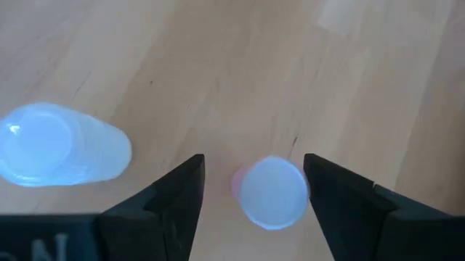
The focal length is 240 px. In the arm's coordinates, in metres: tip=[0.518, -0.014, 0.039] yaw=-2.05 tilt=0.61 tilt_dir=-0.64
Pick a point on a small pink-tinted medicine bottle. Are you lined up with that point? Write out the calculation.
Small pink-tinted medicine bottle: pixel (270, 190)
Spot straight below the gripper: (254, 167)
Gap right in the image ≈ 0.001 m
Gap up in the image ≈ -0.009 m
Image right, in the arm's axes = (cos(yaw), sin(yaw)) = (cos(-2.05), sin(-2.05)) = (-0.461, -0.887)
Image up, in the arm's axes = (-sin(yaw), cos(yaw)) = (0.887, -0.461)
Move = gap right × image right + gap up × image up = 0.001 × (-0.461, -0.887) + (-0.009) × (0.887, -0.461) = (-0.008, 0.003) m
Goal = tip + move = (0.518, -0.014) + (-0.008, 0.003) = (0.510, -0.011) m
Length of the move = √((-0.008)² + 0.003²) = 0.009 m
Lined up (within 0.02 m)? 0.009 < 0.02, so yes
